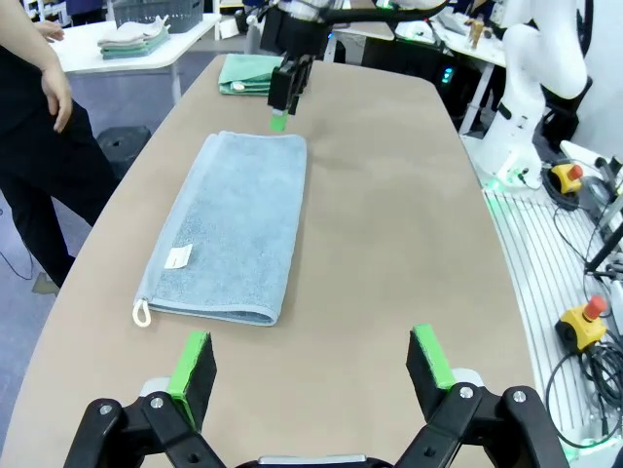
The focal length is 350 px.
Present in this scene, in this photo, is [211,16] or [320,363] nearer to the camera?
[320,363]

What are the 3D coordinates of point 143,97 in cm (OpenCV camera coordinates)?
(-131.4, -113.1, 242.2)

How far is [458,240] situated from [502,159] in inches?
17.74

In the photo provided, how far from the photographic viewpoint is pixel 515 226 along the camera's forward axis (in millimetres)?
736

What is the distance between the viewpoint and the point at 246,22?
0.44 m

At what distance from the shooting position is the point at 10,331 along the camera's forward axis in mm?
1119

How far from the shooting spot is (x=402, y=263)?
0.45m

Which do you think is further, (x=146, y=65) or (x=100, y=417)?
(x=146, y=65)

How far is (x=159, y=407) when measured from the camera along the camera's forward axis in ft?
0.29

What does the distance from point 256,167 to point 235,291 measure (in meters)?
0.23

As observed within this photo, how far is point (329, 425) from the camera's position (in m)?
0.31

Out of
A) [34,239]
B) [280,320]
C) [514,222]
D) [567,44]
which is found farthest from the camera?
[34,239]

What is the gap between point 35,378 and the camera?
28.8 cm

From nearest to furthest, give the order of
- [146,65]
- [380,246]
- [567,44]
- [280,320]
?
[280,320]
[380,246]
[567,44]
[146,65]

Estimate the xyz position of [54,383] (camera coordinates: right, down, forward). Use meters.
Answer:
(-0.279, 0.156, 0.290)

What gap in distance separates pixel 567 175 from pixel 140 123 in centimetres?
242.5

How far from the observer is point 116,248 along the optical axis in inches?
16.48

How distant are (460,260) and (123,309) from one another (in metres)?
0.44

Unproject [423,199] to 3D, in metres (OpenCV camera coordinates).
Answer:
(0.181, -0.065, 0.539)

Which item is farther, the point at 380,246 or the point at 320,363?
the point at 380,246

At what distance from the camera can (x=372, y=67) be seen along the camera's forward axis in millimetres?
1809

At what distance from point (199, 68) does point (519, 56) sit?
285.3 cm

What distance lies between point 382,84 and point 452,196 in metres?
0.41
